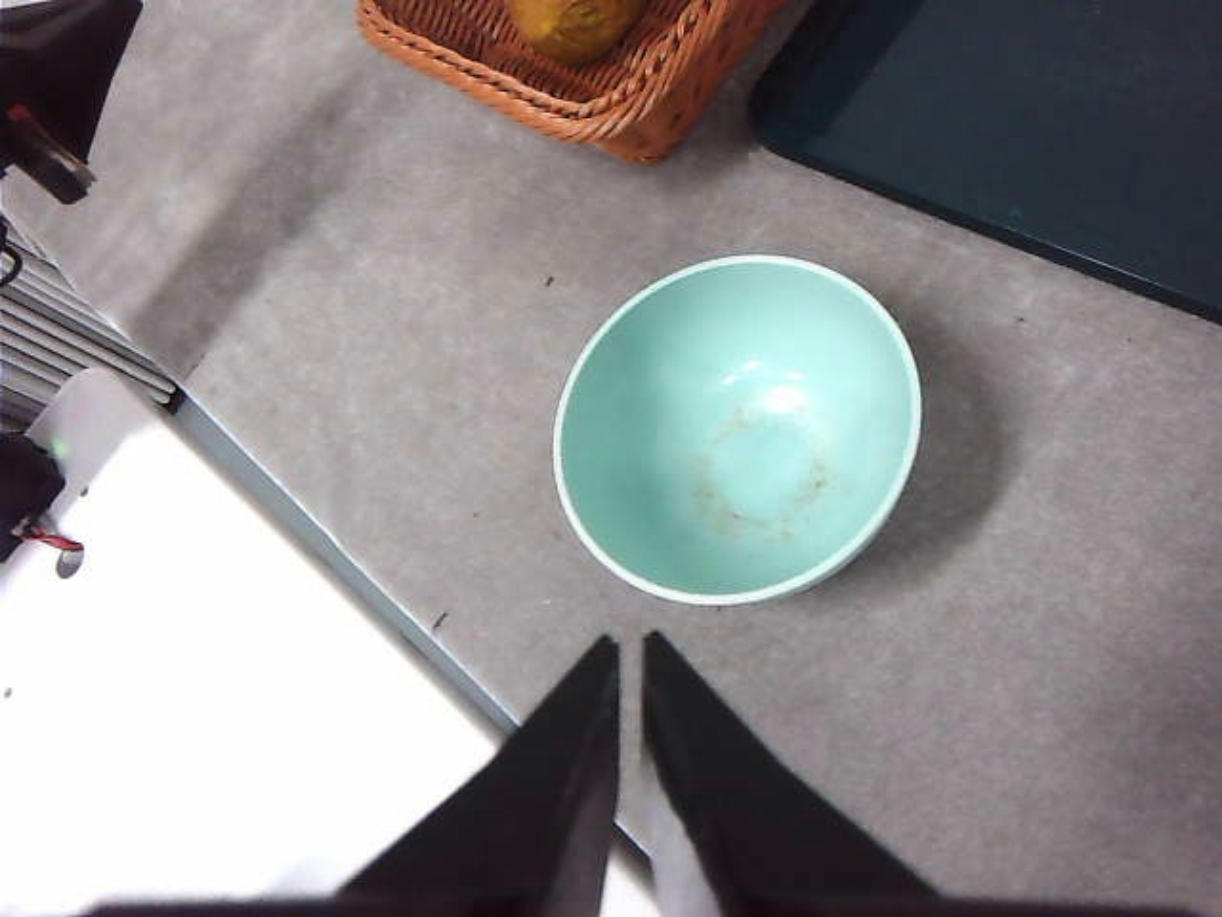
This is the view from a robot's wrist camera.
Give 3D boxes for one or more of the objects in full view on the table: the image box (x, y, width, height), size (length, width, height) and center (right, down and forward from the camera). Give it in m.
1. mint green bowl: [554, 256, 366, 350], [0.114, 0.113, 0.060], [0.046, -0.002, 0.295] m

